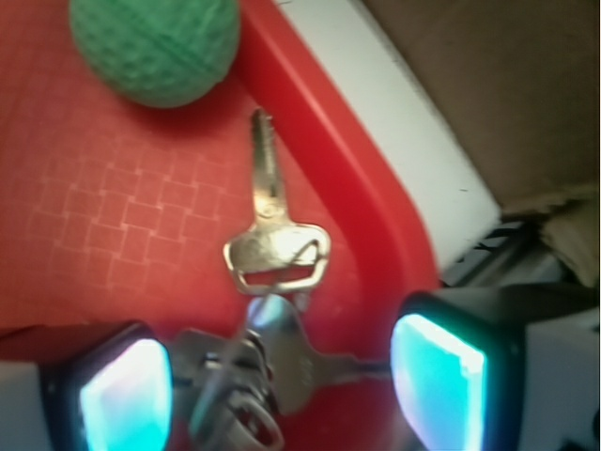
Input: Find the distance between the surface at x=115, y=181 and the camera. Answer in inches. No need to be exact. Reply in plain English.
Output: The surface at x=115, y=181 has a depth from the camera of 3in.
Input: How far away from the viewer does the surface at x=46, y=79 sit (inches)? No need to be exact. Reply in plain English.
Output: In camera coordinates, the surface at x=46, y=79 has a depth of 3in.
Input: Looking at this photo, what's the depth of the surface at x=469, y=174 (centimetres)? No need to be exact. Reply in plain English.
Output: The surface at x=469, y=174 lies at roughly 12cm from the camera.
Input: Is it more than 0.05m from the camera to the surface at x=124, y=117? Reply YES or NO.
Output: YES.
